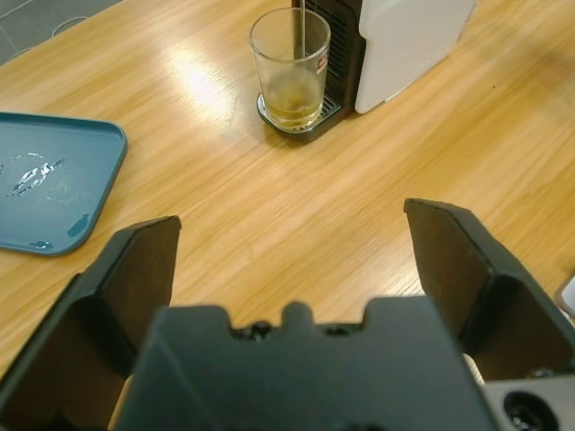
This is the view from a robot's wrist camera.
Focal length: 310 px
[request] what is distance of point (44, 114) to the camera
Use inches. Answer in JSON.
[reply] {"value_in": 15}
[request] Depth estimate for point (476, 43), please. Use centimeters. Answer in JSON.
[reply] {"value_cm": 44}
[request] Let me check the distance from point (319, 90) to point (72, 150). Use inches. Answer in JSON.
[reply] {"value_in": 12}
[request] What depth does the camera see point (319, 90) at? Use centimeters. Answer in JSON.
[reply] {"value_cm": 32}
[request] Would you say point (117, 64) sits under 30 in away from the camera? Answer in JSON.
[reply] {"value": true}
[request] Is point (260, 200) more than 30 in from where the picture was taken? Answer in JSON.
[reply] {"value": false}
